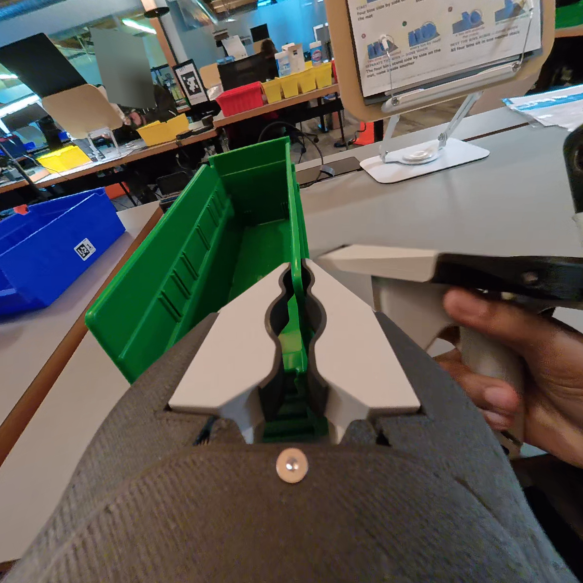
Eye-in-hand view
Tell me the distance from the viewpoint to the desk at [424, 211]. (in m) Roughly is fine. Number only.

0.42

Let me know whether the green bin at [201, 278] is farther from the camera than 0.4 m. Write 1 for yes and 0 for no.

0

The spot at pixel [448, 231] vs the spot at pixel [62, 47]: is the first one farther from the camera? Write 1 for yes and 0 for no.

0

